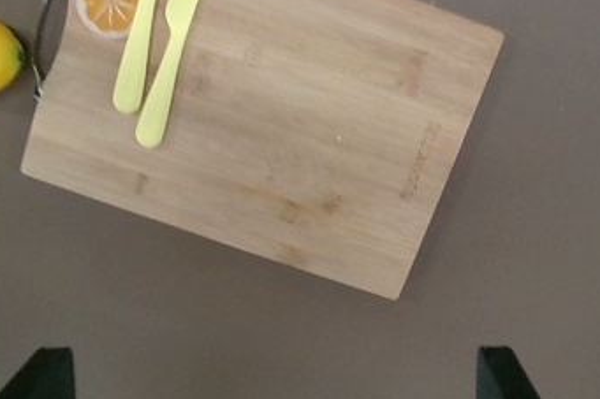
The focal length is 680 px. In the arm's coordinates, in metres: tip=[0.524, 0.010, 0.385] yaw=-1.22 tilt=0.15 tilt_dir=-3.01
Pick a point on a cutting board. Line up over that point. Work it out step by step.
Cutting board: pixel (328, 92)
Where the gripper would land: (322, 72)
Gap right in the picture ≈ 0.004 m
Gap up in the picture ≈ -0.016 m
Picture right, in the arm's axes = (cos(yaw), sin(yaw)) = (cos(-1.22), sin(-1.22)) = (0.344, -0.939)
Picture up, in the arm's axes = (-sin(yaw), cos(yaw)) = (0.939, 0.344)
Move = gap right × picture right + gap up × picture up = 0.004 × (0.344, -0.939) + (-0.016) × (0.939, 0.344) = (-0.014, -0.009) m
Goal = tip + move = (0.524, 0.010) + (-0.014, -0.009) = (0.510, 0.001) m
Length of the move = √((-0.014)² + (-0.009)²) = 0.017 m
Lined up already (within 0.02 m)? 0.017 < 0.02, so yes
